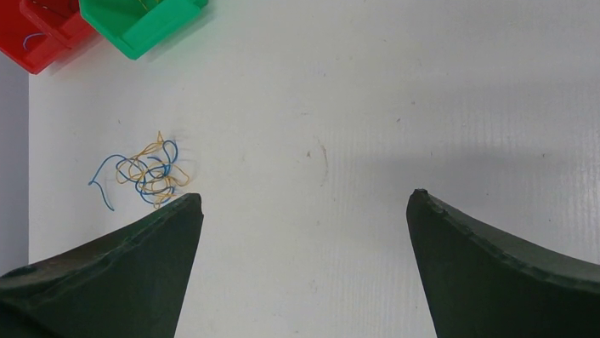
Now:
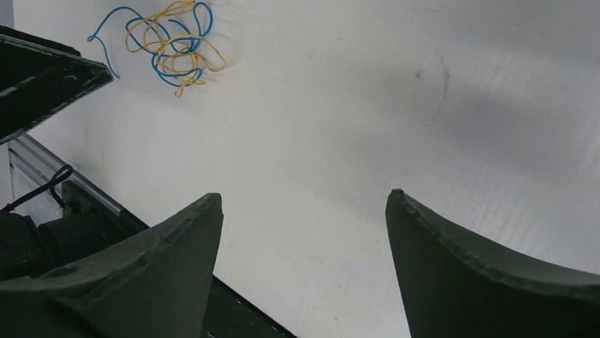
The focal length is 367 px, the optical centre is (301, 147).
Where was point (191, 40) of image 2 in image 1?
[164, 167]
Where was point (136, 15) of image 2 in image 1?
[122, 158]
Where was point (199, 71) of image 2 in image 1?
[172, 188]
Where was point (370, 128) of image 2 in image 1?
[289, 198]
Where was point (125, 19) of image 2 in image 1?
[115, 162]
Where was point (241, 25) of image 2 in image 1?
[196, 149]
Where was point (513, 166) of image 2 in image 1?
[376, 197]
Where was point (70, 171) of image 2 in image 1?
hidden
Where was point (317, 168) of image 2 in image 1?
[261, 237]
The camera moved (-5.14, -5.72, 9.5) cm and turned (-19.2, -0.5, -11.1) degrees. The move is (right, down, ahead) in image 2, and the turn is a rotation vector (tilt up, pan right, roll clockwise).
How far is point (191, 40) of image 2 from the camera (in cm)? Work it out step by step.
In image 1: (164, 167)
Lens distortion: small
Without the rotation = (164, 167) rotated by (19.2, 0.5, 11.1) degrees = (172, 14)
Parallax in y = 14 - 40 = -26 px
Pixels from centre = 14 - 147 = -133 px
Depth = (focal length × move down - pixels from centre × move ahead) / parallax = (367 × (-5.72) - (-133) × 9.5) / (-26) = (-2099.24 - (-1263.5)) / (-26) = -835.74 / (-26) = 32.1 cm
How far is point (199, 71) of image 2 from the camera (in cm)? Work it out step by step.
In image 1: (172, 188)
Lens distortion: small
Without the rotation = (172, 188) rotated by (19.2, 0.5, 11.1) degrees = (178, 38)
Parallax in y = 38 - 71 = -33 px
Pixels from centre = 38 - 147 = -109 px
Depth = (focal length × move down - pixels from centre × move ahead) / parallax = (367 × (-5.72) - (-109) × 9.5) / (-33) = (-2099.24 - (-1035.5)) / (-33) = -1063.74 / (-33) = 32.2 cm
